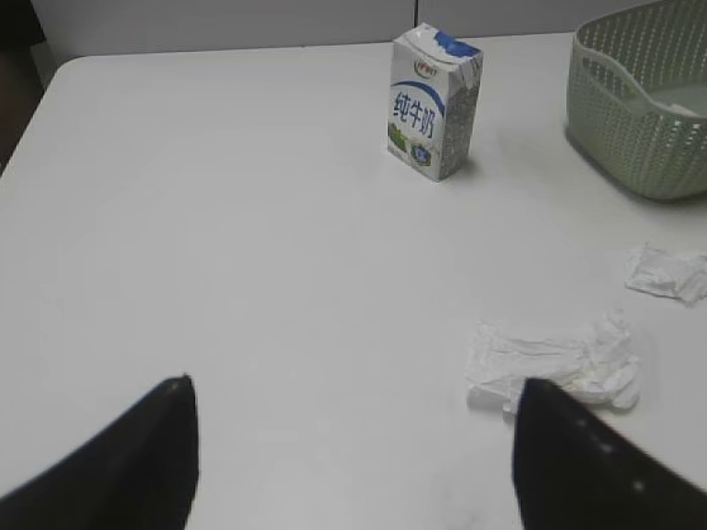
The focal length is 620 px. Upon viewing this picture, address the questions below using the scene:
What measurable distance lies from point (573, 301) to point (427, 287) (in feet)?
0.332

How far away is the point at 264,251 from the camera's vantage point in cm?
47.9

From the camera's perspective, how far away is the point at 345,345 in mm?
419

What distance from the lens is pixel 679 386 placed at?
0.395m

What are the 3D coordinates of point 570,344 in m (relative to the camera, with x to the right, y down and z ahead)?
(0.139, 0.051, 0.403)

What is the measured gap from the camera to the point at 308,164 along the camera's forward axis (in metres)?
0.547

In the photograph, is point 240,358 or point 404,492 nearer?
point 404,492

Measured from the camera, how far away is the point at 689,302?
43.7 cm

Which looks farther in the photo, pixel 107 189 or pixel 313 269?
pixel 107 189

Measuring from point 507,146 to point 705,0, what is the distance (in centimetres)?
20.2

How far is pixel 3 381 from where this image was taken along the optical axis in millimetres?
406

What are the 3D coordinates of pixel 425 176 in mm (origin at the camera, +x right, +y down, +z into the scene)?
(61, -75, 531)

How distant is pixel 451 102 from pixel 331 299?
17.4cm

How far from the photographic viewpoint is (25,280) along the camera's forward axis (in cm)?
46.4

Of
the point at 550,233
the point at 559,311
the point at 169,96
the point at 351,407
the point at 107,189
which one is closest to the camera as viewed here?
the point at 351,407

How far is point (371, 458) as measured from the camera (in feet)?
1.201

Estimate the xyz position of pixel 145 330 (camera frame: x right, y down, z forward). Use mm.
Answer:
(-145, 45, 431)

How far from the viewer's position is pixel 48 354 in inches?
16.51

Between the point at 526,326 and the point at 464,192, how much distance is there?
140 mm

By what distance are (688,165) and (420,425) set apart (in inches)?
10.81

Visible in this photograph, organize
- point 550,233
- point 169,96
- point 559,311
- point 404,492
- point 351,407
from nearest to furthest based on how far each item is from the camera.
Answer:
point 404,492 → point 351,407 → point 559,311 → point 550,233 → point 169,96

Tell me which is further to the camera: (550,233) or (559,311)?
(550,233)

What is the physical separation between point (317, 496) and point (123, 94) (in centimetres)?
46.0
